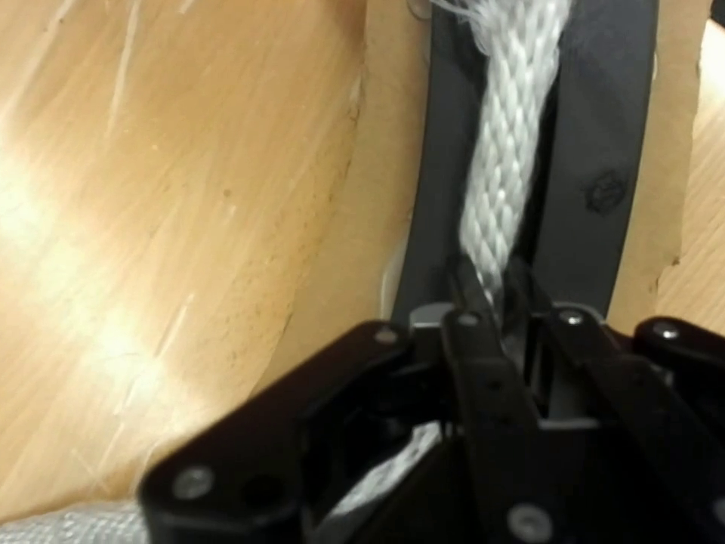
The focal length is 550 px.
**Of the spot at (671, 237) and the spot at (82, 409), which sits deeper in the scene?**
the spot at (82, 409)

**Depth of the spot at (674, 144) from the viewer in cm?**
16.5 centimetres

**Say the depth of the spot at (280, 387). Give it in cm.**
10.3 centimetres

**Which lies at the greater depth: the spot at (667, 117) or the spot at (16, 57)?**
the spot at (16, 57)

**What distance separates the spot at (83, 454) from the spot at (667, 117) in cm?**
29.4 centimetres

